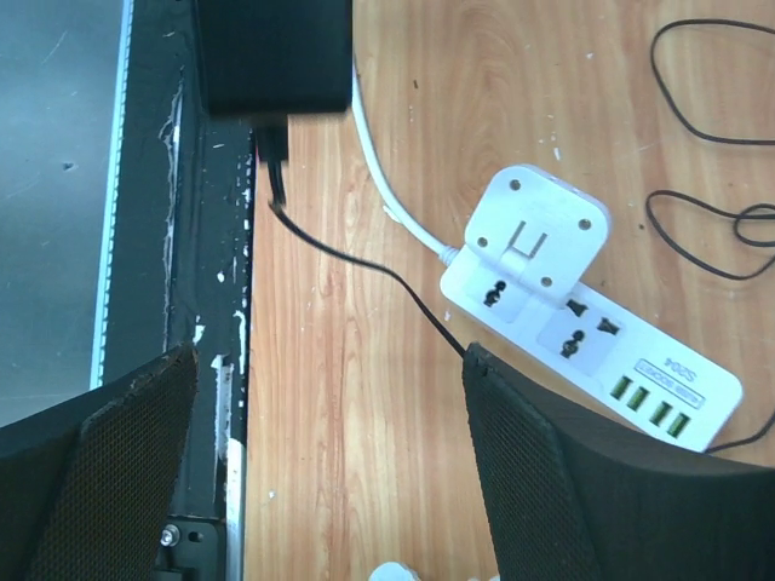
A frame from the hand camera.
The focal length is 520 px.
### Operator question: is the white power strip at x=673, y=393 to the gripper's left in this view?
no

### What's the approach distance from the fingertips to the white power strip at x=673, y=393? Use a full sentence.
The forward offset of the white power strip at x=673, y=393 from the gripper's fingertips along the gripper's axis is 2 in.

